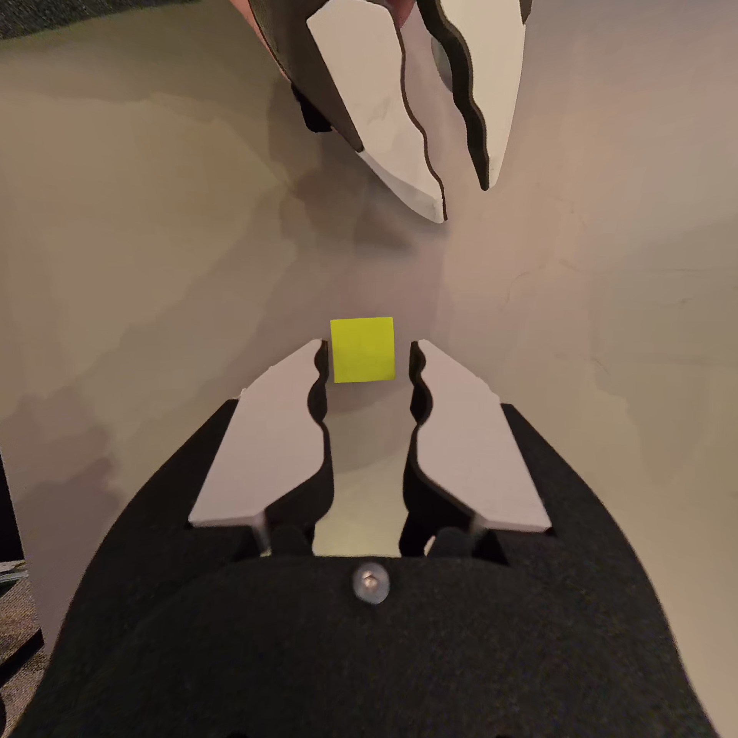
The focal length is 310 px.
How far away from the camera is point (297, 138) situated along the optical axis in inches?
7.23

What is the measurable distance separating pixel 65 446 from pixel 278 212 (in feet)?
0.650

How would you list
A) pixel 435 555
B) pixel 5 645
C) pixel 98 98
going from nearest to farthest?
pixel 435 555 < pixel 98 98 < pixel 5 645

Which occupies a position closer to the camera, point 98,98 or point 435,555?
point 435,555

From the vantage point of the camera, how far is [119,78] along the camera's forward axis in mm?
175

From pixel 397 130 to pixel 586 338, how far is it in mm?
172

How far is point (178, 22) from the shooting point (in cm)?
17.4

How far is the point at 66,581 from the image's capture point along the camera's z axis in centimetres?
20.3

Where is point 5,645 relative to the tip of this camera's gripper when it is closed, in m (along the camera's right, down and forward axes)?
(-1.108, 0.853, 0.800)

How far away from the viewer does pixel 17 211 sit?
18.0 centimetres

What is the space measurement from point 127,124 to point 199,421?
0.178 meters

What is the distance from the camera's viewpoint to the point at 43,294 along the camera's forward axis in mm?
185

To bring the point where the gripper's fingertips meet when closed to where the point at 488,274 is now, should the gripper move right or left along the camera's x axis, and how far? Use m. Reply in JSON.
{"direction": "right", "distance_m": 0.076}

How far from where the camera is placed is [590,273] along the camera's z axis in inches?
7.89

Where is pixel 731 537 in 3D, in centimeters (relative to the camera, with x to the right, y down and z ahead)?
(26.2, 12.2, 22.4)

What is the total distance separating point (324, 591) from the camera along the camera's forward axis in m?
0.048

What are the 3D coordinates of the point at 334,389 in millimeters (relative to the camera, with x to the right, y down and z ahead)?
(-23, 13, 200)

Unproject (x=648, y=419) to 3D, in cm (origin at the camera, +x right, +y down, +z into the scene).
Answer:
(19.2, 3.4, 21.2)

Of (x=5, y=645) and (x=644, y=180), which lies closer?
(x=644, y=180)

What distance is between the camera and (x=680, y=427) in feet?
0.702

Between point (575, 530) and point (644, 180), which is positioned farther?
point (644, 180)

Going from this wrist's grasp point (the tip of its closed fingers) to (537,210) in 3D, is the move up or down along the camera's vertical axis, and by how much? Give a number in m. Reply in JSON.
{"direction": "up", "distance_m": 0.090}

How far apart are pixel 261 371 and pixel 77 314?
0.372ft

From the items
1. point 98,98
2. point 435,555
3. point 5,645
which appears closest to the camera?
point 435,555

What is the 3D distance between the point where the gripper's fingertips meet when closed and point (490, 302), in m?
0.101

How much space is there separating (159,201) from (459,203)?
0.181m

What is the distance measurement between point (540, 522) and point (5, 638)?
5.387 feet
